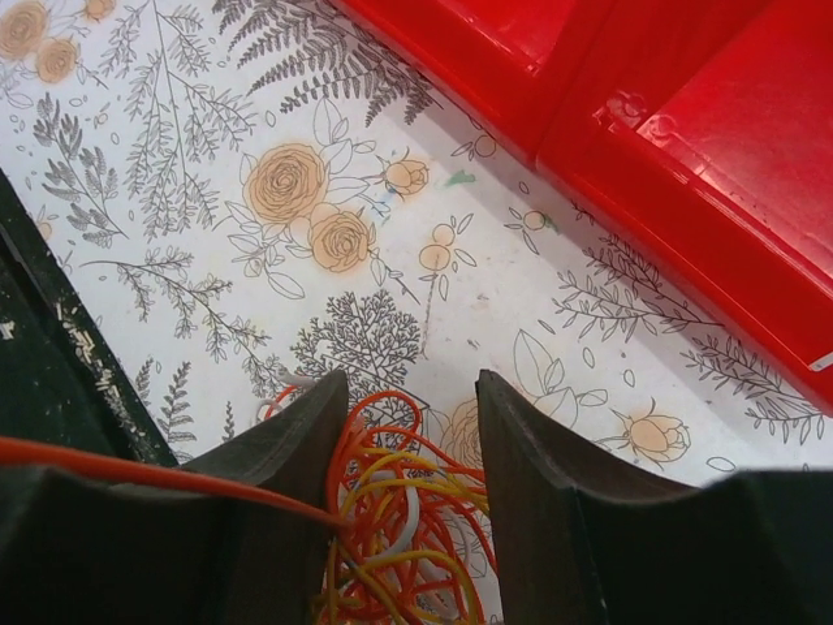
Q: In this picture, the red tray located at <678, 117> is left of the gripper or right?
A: My answer: right.
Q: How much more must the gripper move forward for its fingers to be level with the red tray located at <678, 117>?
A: Approximately 102 mm.
